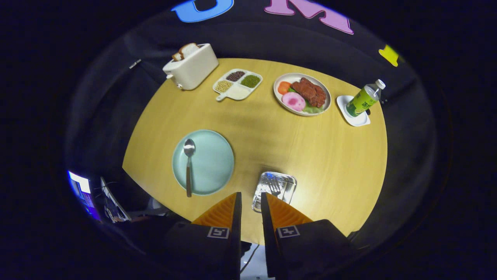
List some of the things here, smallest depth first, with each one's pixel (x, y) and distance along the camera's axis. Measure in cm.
1. brown meat: [314, 94], 34.9 cm
2. light blue plate: [212, 163], 35.1 cm
3. white toaster: [187, 73], 35.4 cm
4. white divided dish: [291, 77], 40.6 cm
5. white divided dish: [236, 91], 41.0 cm

